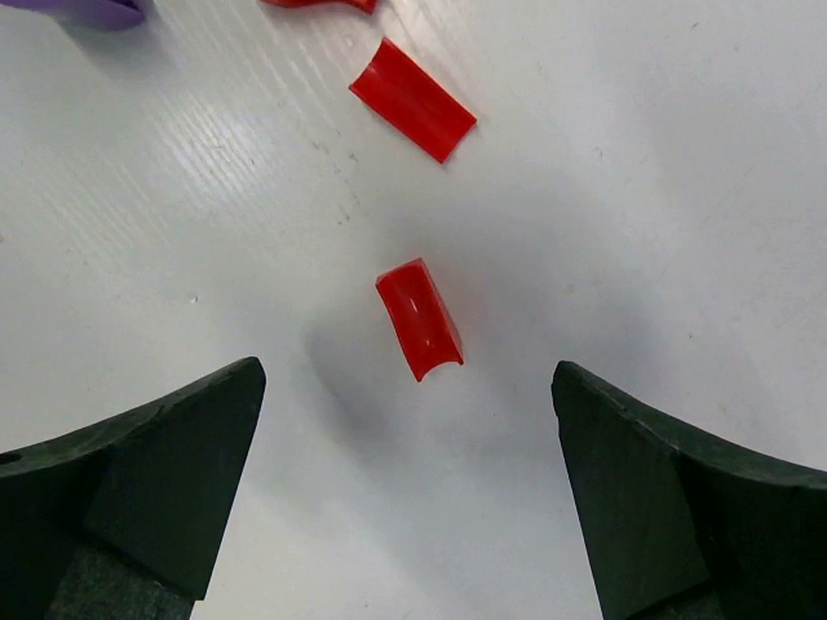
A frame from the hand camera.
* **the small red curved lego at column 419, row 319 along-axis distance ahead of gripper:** 18 millimeters
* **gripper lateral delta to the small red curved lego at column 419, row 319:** 4 millimeters to the right
